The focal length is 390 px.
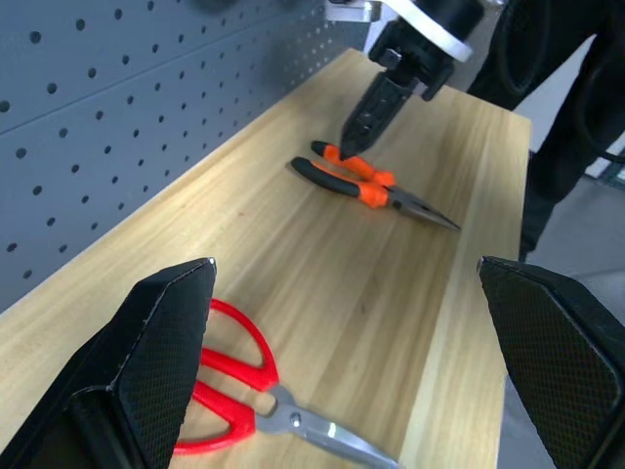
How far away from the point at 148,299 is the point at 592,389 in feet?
0.257

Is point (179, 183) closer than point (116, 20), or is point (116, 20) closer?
point (116, 20)

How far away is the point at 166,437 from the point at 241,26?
317mm

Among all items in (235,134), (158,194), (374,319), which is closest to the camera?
(374,319)

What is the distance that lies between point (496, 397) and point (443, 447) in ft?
0.172

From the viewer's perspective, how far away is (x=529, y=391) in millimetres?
79

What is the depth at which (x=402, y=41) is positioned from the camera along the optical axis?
27.1 centimetres

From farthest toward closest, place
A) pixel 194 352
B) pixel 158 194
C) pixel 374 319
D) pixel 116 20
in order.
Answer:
pixel 158 194 → pixel 374 319 → pixel 116 20 → pixel 194 352

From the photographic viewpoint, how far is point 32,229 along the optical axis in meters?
0.216

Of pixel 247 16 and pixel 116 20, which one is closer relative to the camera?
pixel 116 20

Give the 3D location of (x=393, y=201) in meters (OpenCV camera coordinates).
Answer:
(0.072, -0.031, 0.340)

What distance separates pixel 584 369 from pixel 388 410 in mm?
174

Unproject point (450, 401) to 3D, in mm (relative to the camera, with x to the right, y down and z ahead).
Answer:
(84, 99, 230)

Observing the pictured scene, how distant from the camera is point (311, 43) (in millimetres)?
452

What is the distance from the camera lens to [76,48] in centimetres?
19.2

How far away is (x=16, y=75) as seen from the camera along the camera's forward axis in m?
0.172

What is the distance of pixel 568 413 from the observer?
67mm

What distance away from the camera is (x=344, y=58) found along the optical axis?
0.558 meters

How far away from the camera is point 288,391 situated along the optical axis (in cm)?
21.6

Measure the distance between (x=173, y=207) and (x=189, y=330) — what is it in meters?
0.232

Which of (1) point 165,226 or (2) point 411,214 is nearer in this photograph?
(1) point 165,226

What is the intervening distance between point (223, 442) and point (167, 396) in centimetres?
14.3

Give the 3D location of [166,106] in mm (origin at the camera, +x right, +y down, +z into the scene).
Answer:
(-102, -92, 270)
